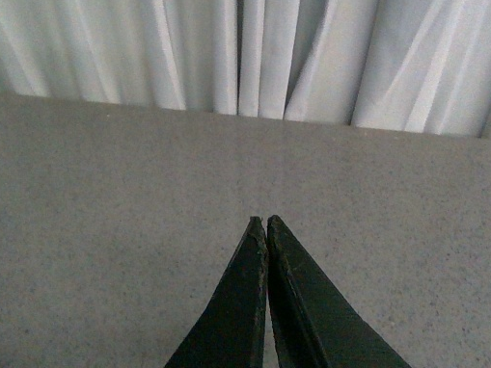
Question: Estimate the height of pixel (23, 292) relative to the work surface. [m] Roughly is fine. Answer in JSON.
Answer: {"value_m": 0.00}

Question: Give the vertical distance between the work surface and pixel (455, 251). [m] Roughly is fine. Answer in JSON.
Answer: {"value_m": 0.00}

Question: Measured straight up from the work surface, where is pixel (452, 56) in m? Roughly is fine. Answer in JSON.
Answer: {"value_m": 0.12}

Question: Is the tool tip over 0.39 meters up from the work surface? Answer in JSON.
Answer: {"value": false}

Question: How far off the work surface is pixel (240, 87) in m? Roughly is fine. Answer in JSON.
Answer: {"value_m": 0.05}

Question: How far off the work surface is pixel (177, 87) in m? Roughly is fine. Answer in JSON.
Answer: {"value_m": 0.04}

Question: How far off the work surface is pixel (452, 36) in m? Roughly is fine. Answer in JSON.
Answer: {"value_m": 0.15}

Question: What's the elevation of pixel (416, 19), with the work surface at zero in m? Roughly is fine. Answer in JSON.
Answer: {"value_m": 0.17}

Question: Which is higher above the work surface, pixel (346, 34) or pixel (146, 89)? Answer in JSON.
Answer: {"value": "pixel (346, 34)"}

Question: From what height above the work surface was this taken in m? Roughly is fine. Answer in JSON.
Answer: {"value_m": 0.31}

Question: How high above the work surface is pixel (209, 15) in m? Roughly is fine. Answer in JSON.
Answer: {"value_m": 0.16}

